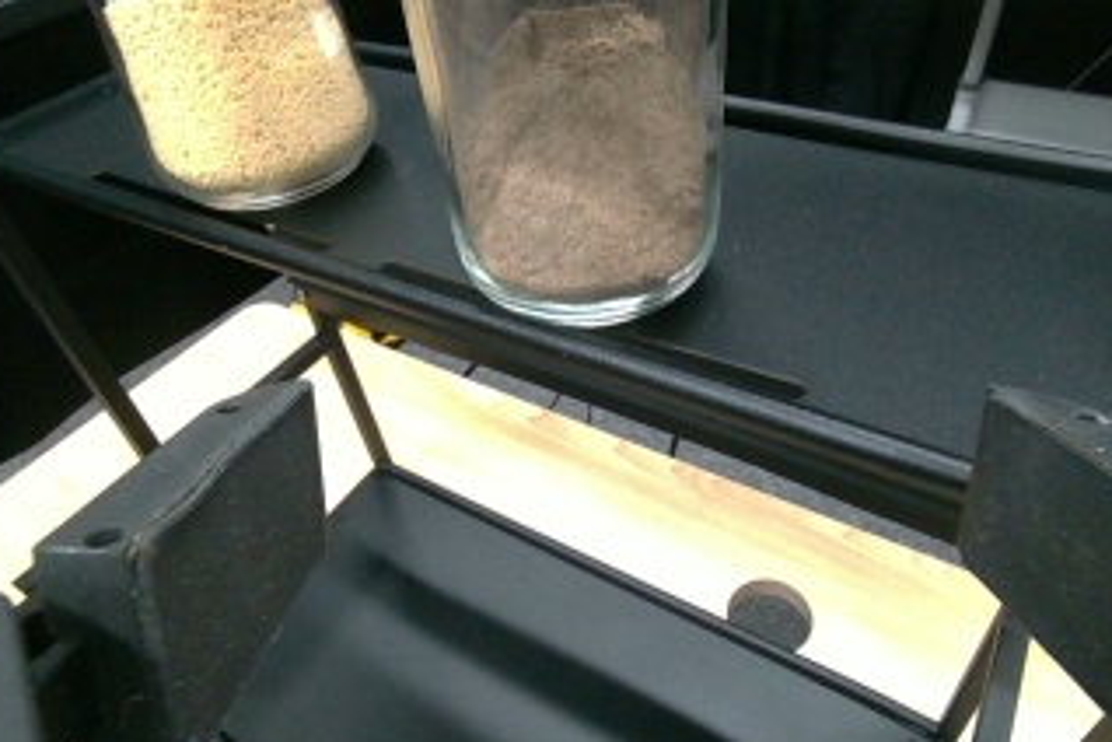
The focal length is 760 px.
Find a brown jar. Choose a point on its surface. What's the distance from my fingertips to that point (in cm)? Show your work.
Where the fingertips would meet: at (636, 408), depth ≈ 11.2 cm
Brown jar: at (578, 134), depth ≈ 13.0 cm
Forward = object depth - fingertip depth = 13.0 - 11.2 = 1.8 cm
Right of the fingertips ≈ -0.8 cm
Down from the fingertips ≈ -4.6 cm
Distance = √(forward² + right² + down²) = √(1.8² + (-0.8)² + (-4.6)²) = 5.0 cm
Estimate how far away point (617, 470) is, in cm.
53.3
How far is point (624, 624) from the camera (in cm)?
43.2
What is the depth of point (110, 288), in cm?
127.7
